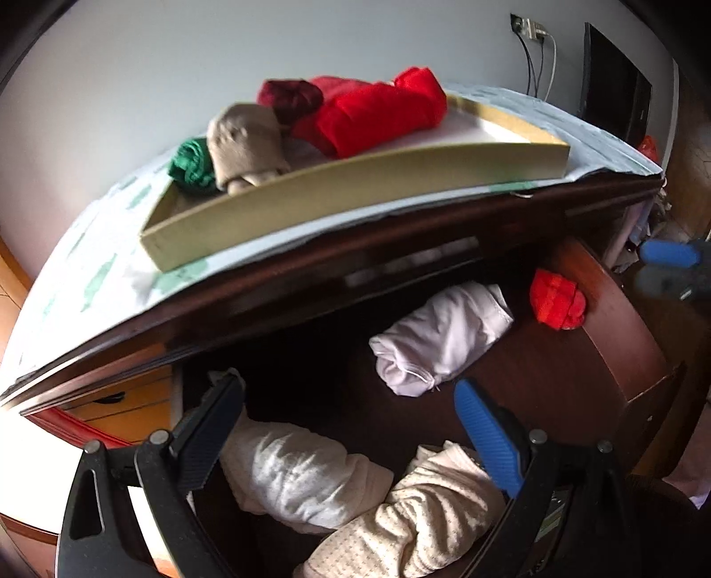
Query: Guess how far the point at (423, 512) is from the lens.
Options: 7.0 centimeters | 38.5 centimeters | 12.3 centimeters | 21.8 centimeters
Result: 12.3 centimeters
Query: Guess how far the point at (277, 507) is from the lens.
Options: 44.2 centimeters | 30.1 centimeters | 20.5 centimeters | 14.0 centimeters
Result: 14.0 centimeters
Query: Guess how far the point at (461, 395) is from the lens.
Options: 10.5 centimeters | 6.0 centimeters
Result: 10.5 centimeters
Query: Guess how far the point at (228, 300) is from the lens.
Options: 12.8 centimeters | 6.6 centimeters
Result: 12.8 centimeters
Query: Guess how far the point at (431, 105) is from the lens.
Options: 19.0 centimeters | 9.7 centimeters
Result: 19.0 centimeters
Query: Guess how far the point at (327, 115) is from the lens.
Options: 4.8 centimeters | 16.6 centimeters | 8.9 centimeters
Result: 16.6 centimeters
